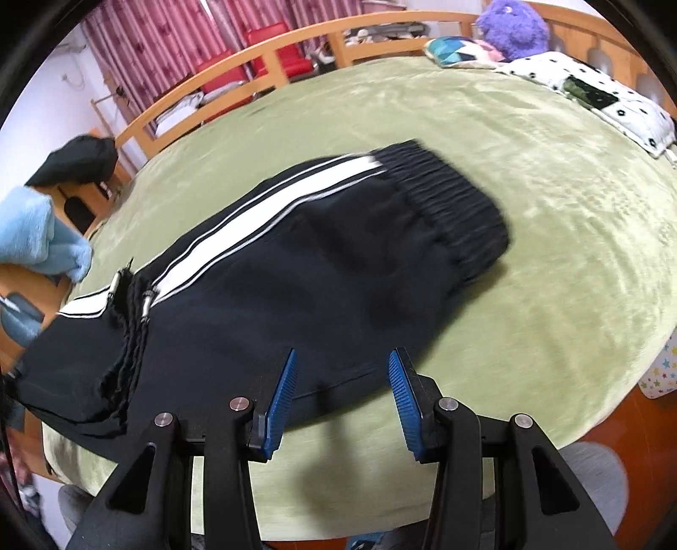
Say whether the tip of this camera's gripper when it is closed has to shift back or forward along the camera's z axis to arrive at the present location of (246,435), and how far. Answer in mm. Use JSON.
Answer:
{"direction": "back", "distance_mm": 64}

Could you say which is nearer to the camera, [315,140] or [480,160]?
[480,160]

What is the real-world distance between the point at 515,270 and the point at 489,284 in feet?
0.094

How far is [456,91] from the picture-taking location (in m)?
0.437

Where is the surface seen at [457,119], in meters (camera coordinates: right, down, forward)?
(0.194, -0.291, 0.349)

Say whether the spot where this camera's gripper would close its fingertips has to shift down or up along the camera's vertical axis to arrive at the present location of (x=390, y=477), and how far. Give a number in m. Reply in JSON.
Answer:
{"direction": "down", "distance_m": 0.078}

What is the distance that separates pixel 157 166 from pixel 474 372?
1.182m

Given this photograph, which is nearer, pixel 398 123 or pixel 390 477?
pixel 390 477

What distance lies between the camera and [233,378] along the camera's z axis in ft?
0.546

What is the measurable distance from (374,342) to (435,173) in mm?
132

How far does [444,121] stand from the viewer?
352 mm

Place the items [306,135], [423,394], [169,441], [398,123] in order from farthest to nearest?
[306,135] > [398,123] > [423,394] > [169,441]

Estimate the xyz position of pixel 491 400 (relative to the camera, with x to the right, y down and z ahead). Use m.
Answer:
(0.093, 0.071, 0.134)

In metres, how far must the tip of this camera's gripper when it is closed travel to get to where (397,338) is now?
0.043

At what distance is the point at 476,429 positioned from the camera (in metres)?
0.061

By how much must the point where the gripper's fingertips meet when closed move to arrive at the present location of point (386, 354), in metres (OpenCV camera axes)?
(0.025, 0.004, 0.026)

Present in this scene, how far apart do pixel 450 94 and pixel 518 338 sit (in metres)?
0.559

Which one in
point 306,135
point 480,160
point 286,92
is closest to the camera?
point 480,160

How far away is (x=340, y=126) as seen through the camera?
0.424 meters

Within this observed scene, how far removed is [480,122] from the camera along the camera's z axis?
0.329m

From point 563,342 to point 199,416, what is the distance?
215mm

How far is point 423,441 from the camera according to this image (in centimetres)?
6.5

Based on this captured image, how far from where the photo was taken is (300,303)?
19.0 centimetres

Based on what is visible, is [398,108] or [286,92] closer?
[398,108]

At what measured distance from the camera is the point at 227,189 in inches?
15.48

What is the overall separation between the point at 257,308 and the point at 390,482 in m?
0.158

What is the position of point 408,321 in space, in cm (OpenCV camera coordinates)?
(4.0, 2.1, 15.7)
